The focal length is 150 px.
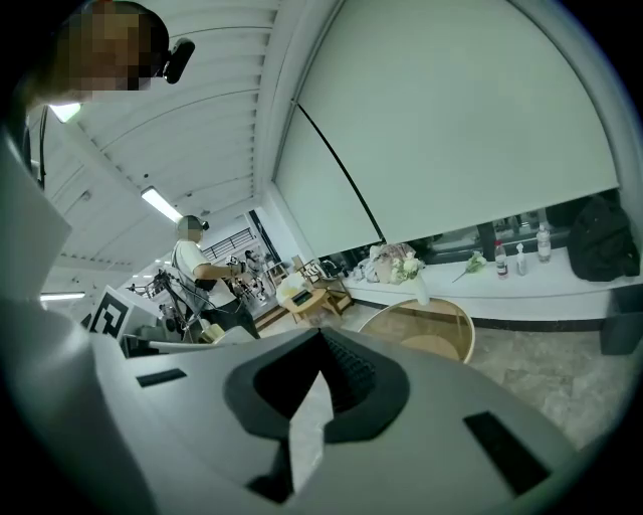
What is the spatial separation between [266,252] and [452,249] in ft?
17.353

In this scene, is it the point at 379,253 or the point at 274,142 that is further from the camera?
the point at 274,142

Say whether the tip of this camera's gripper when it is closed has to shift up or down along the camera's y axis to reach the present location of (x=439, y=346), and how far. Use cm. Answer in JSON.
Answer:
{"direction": "down", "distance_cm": 51.4}

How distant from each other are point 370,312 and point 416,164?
1.615 m

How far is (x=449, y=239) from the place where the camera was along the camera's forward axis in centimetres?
114.8

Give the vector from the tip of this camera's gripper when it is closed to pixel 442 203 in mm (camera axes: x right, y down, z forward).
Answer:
(820, -380, 726)

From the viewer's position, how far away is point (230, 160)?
213.3cm

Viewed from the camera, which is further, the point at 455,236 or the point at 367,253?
the point at 367,253

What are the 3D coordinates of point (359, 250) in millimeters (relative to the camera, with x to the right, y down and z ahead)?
(595, -24, 2329)

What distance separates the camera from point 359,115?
37.09 inches

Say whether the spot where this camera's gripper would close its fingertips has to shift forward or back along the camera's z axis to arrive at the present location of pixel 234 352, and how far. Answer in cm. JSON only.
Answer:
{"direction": "back", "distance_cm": 4.6}

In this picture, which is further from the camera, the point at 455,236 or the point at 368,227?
the point at 368,227

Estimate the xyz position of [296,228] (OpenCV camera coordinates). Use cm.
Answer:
(-49.2, -48.2, 304.1)

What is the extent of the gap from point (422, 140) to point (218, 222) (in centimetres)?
421.2

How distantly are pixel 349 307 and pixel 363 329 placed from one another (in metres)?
1.289

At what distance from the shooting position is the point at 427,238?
134.2cm

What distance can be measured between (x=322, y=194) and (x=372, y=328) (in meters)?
1.625

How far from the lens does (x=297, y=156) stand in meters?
1.876

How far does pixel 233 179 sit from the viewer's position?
2.652 meters

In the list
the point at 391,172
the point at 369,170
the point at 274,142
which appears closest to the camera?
the point at 391,172

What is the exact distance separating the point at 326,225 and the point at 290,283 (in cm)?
187.8

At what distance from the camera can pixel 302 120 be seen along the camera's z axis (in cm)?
142.4

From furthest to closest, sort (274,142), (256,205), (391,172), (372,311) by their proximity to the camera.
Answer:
1. (256,205)
2. (274,142)
3. (372,311)
4. (391,172)

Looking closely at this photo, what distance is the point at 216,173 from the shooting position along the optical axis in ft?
7.192

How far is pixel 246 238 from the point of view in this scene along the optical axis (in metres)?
6.003

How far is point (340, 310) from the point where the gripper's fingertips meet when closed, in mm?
2123

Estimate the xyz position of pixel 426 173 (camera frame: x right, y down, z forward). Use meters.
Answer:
(0.700, -0.525, 0.824)
